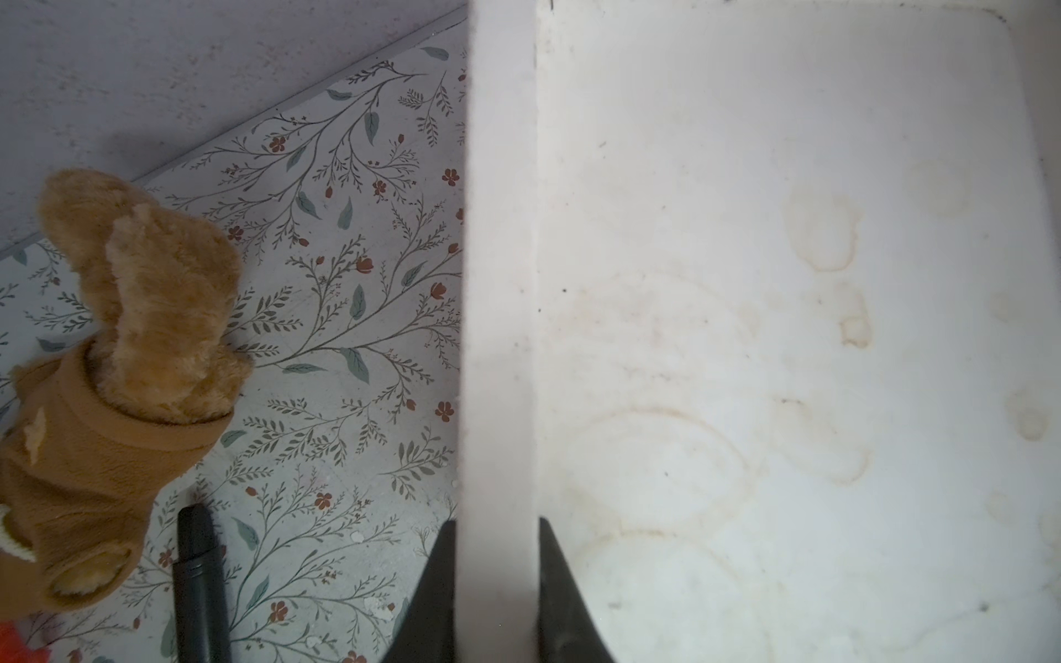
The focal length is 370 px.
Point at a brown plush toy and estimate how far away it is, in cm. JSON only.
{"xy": [127, 406], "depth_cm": 24.6}
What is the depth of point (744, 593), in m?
0.100
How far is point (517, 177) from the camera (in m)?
0.078
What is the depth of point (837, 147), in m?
0.116
